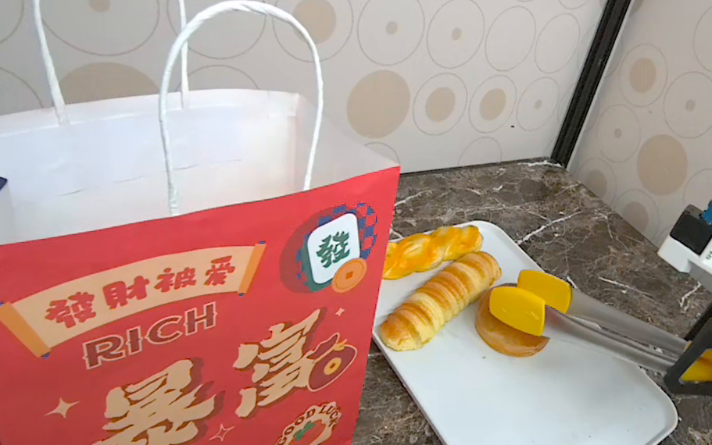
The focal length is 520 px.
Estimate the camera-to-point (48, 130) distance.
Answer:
Approximately 12.2 inches.
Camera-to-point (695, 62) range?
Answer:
Approximately 29.9 inches.
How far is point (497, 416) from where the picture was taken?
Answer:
Approximately 20.3 inches.
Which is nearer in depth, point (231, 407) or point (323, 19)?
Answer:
Point (231, 407).
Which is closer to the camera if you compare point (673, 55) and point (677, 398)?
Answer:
Point (677, 398).
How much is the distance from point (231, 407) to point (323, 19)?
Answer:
Approximately 20.2 inches.
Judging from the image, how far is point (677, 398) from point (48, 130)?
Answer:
Approximately 24.6 inches.
